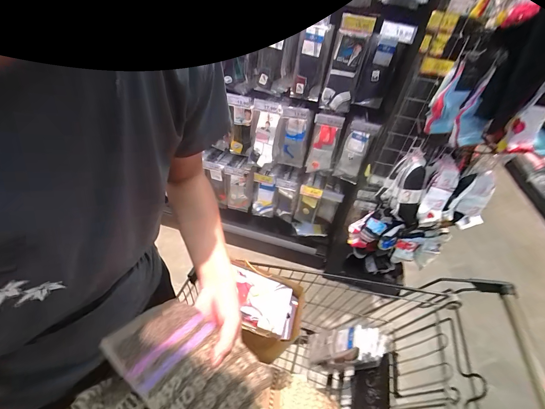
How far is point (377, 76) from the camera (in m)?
0.986
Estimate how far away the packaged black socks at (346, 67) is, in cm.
97.3
